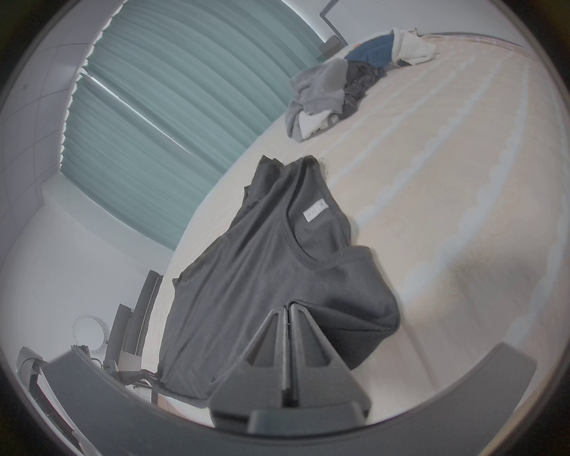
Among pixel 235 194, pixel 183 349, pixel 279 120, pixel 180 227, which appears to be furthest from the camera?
pixel 180 227

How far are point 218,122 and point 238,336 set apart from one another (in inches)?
65.80

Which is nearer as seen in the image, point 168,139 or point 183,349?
point 183,349

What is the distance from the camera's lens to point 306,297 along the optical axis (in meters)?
0.13

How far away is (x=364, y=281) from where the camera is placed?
3.89 inches

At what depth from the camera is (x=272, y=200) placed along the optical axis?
24.2 cm

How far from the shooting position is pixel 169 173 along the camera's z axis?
4.742 ft

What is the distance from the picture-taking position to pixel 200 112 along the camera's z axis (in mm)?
1126

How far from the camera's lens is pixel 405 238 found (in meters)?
0.10

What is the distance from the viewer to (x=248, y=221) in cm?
26.3

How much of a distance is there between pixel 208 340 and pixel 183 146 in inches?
69.67

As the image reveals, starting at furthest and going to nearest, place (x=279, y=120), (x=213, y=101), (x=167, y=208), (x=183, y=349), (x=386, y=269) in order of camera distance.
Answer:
(x=167, y=208) > (x=213, y=101) > (x=279, y=120) > (x=183, y=349) > (x=386, y=269)

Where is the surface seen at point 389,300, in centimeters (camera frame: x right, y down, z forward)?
(6.9, 4.7, 8.3)

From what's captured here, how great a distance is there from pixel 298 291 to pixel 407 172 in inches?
6.25

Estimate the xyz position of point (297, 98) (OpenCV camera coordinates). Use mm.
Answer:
(36, -350, 338)

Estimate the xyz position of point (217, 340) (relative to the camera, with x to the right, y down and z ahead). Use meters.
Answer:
(-0.094, 0.157, 0.177)

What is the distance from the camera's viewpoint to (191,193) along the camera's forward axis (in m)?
1.66

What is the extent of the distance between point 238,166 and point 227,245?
75.7 cm

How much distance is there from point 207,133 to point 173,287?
4.669 ft

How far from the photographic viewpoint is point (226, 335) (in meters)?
0.17

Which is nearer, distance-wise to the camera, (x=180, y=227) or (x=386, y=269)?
(x=386, y=269)

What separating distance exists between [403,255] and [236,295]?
20.2cm

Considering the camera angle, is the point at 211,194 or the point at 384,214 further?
the point at 211,194
